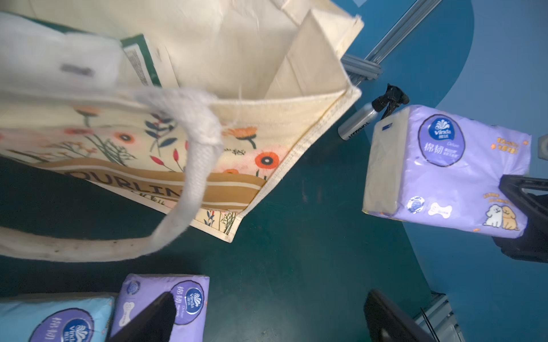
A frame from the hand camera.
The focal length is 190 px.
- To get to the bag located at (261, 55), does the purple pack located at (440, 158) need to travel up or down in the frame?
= up
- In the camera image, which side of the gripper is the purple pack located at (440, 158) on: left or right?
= right
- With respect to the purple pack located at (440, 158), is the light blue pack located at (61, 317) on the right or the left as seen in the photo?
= left
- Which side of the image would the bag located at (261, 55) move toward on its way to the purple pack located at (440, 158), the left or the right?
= right
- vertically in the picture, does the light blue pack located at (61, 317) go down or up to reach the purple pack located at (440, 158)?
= up
